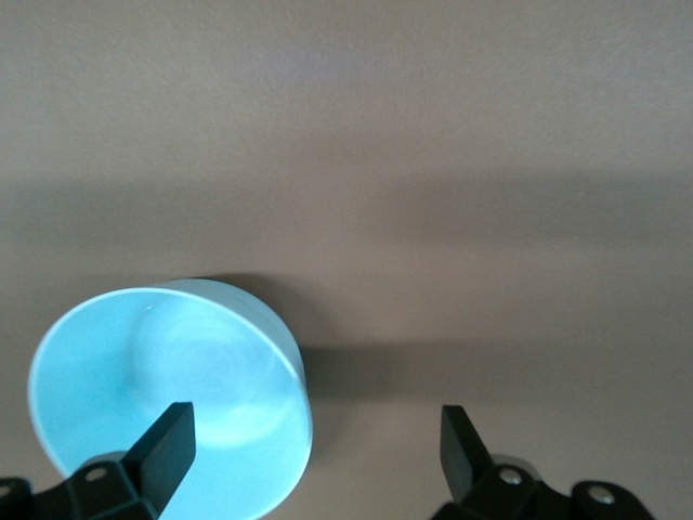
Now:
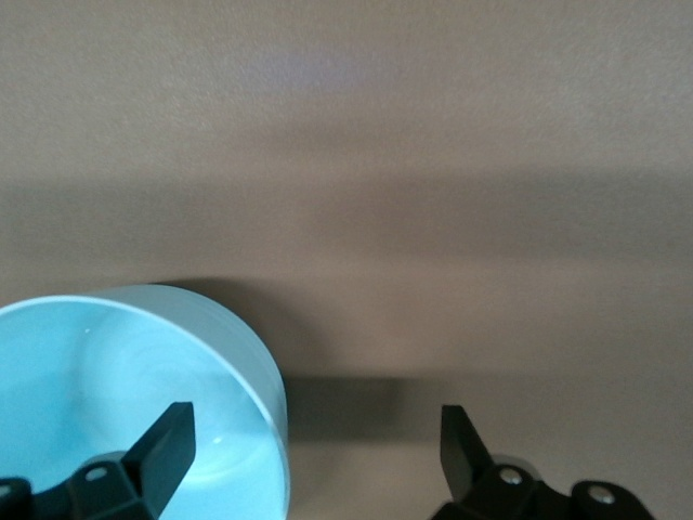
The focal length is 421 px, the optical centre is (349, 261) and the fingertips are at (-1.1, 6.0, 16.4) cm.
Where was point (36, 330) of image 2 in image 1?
[97, 320]
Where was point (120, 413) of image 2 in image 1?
[165, 385]
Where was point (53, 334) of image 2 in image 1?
[111, 321]
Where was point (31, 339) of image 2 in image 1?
[93, 327]
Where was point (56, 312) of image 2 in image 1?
[114, 304]
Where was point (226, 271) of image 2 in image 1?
[255, 266]
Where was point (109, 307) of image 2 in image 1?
[160, 294]
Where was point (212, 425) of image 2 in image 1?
[243, 394]
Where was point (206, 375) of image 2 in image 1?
[238, 353]
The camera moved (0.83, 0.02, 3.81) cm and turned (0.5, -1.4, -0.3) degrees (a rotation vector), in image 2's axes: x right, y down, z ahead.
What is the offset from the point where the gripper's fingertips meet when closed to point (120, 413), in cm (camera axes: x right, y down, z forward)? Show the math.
Same point in image 1: (165, 385)
Lens distortion: small
Corrected for the turn = (165, 385) rotated by (-0.5, 1.4, 0.3) degrees = (176, 387)
Shift in x = 176 − 120 = 56 px
Pixels from centre = 176 − 349 = -173 px
Depth = (focal length × move right − pixels from centre × move ahead) / shift = (421 × 0.83 − (-173) × 3.81) / 56 = (349.43 − (-659.13)) / 56 = 1008.56 / 56 = 18.0 cm
Right of the camera = (x − centre x) × depth / focal length = (120 − 349) × 18.0 / 421 = -9.8 cm
Down from the camera = (y − centre y) × depth / focal length = (413 − 261) × 18.0 / 421 = 6.5 cm
From the fingertips = (right, down, depth) − fingertips = (-9.8, 6.5, 18.0) − (-1.1, 6.0, 16.4) = (-8.7, 0.5, 1.6) cm
Between the fingers? no
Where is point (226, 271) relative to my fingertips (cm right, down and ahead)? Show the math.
Same point in image 1: (255, 266)
Lens distortion: small
Corrected for the turn = (255, 266) rotated by (-0.5, 1.4, 0.3) degrees = (266, 269)
Shift in x = 266 − 226 = 40 px
Pixels from centre = 266 − 349 = -83 px
Depth = (focal length × move right − pixels from centre × move ahead) / shift = (421 × 0.83 − (-83) × 3.81) / 40 = (349.43 − (-316.23)) / 40 = 665.66 / 40 = 16.6 cm
Right of the camera = (x − centre x) × depth / focal length = (226 − 349) × 16.6 / 421 = -4.8 cm
Down from the camera = (y − centre y) × depth / focal length = (271 − 261) × 16.6 / 421 = 0.4 cm
From the fingertips = (right, down, depth) − fingertips = (-4.8, 0.4, 16.6) − (-1.1, 6.0, 16.4) = (-3.7, -5.6, 0.2) cm
Between the fingers? no
